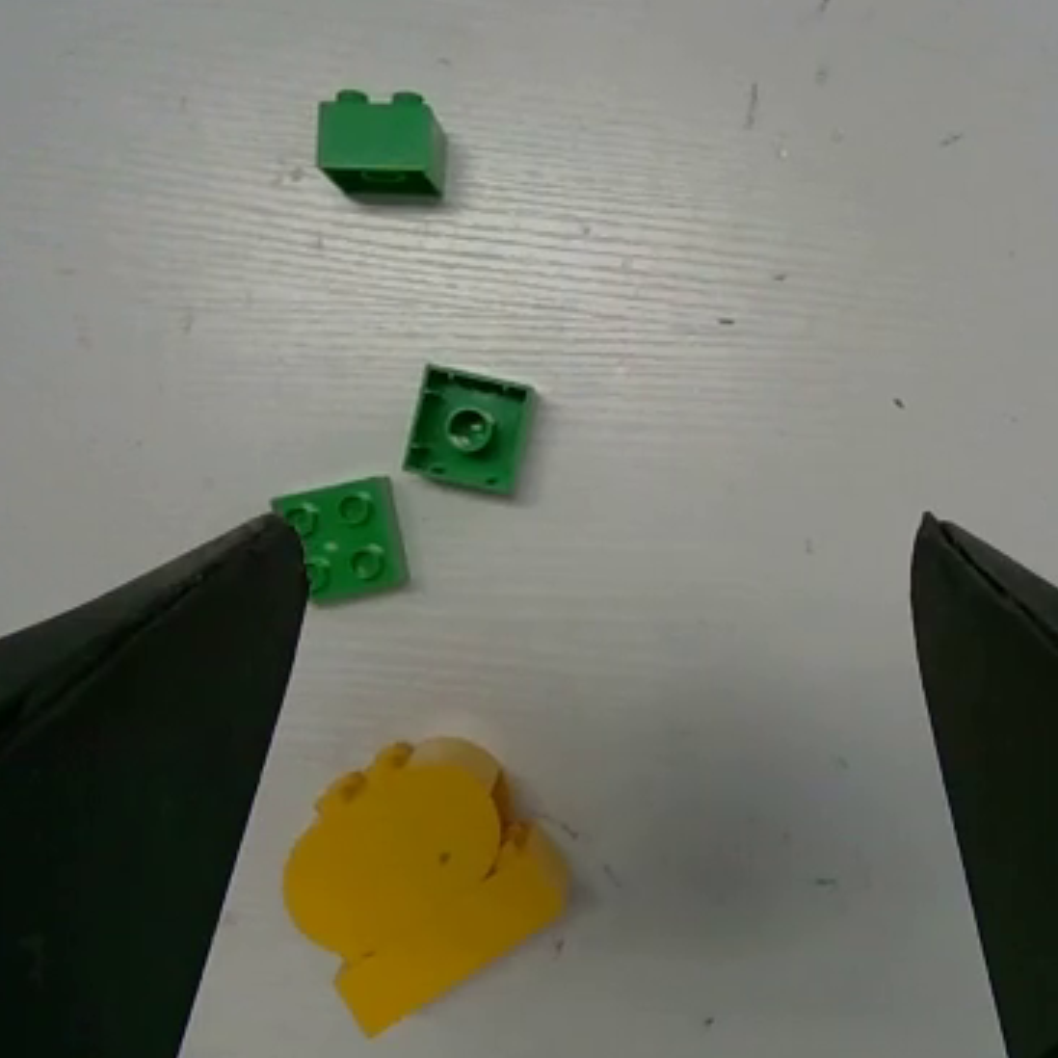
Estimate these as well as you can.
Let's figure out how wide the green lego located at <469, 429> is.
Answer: 0.033 meters.
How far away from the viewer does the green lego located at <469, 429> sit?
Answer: 0.329 meters.
